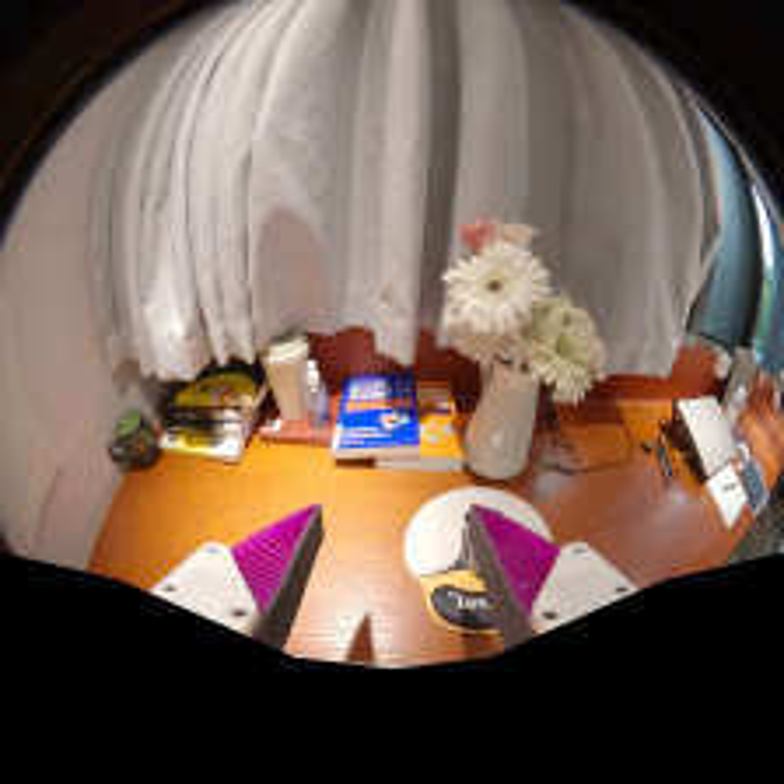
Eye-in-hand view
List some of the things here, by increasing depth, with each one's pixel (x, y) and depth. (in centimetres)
1. white flower: [491, 295], 30.2 cm
2. white flower: [568, 351], 31.8 cm
3. pink flower: [477, 236], 32.7 cm
4. white flower: [484, 348], 36.3 cm
5. white vase: [498, 435], 45.8 cm
6. white cup: [285, 358], 48.9 cm
7. clear plastic bottle: [316, 411], 53.5 cm
8. blue book: [376, 418], 54.6 cm
9. red book: [274, 428], 56.2 cm
10. black cable: [561, 442], 56.5 cm

